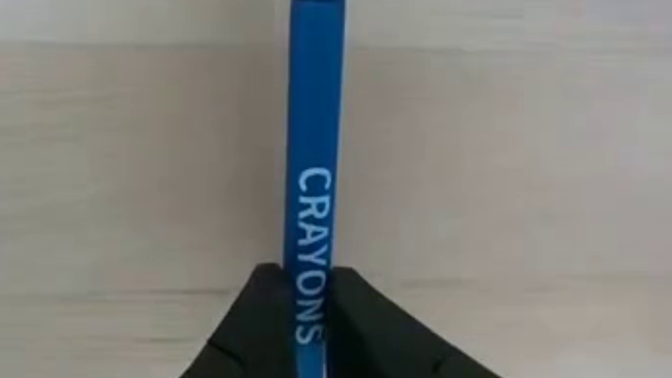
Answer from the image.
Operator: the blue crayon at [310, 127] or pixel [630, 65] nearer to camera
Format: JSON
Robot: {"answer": "blue crayon at [310, 127]"}
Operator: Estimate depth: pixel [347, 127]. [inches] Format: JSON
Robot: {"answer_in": 4.6}
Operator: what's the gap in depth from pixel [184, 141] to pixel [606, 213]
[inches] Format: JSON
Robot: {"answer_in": 1.0}
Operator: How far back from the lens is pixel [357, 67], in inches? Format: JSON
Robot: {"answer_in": 4.4}
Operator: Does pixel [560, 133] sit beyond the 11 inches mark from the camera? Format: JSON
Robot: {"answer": false}
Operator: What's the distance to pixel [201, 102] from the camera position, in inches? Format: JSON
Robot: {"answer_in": 4.3}
